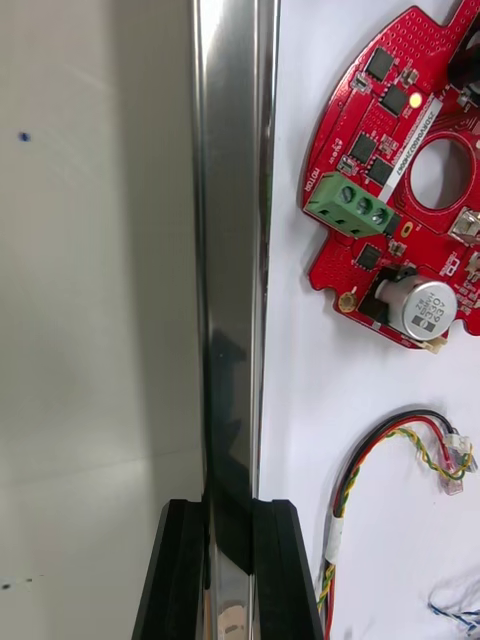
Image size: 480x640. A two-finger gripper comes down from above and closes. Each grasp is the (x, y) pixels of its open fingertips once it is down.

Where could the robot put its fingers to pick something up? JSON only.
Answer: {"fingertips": [[293, 163], [392, 245]]}

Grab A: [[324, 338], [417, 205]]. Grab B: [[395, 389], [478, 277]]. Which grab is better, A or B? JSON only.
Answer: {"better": "B", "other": "misses"}

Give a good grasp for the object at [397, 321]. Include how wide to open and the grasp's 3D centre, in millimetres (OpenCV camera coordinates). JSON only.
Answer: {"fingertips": [[382, 362], [454, 255]], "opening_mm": 42, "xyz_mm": [62, -3, 131]}

